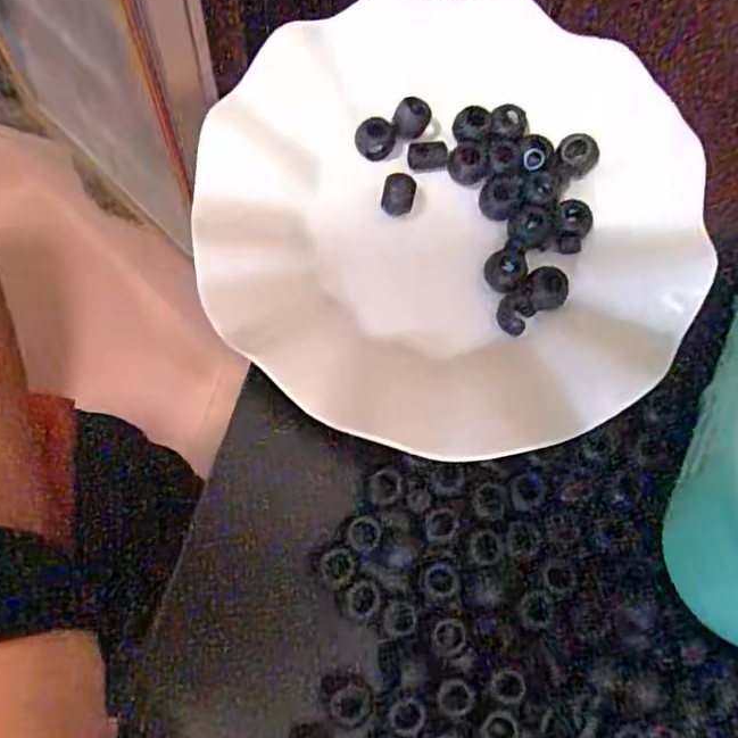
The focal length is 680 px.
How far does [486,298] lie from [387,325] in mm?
39

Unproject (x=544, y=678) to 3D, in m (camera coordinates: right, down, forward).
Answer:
(0.056, 0.099, 0.221)

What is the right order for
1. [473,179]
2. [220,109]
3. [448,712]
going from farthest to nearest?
[473,179] → [220,109] → [448,712]

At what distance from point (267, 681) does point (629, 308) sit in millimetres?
182

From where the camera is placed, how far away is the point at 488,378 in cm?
24.6

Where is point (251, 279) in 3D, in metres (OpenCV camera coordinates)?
(-0.043, -0.033, 0.244)

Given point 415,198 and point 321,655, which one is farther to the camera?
point 415,198

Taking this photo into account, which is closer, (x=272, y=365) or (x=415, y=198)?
(x=272, y=365)

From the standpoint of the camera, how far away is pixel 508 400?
0.240 metres

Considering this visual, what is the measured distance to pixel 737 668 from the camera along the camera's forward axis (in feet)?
0.726

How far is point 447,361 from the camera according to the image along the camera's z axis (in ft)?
0.822

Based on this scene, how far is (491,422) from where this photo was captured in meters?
0.234

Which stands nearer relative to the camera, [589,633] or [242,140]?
[589,633]

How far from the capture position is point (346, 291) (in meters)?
0.260

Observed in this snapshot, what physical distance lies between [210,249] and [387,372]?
0.076 meters

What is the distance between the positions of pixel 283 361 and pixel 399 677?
111 mm

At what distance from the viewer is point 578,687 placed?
8.69 inches

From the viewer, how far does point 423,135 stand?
27.4 cm

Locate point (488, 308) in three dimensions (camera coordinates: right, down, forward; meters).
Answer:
(0.045, -0.023, 0.260)

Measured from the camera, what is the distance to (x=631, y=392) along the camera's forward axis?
235 millimetres

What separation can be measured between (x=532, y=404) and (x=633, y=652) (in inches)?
3.36

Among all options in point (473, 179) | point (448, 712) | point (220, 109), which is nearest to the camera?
point (448, 712)

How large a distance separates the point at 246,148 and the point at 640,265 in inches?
6.09
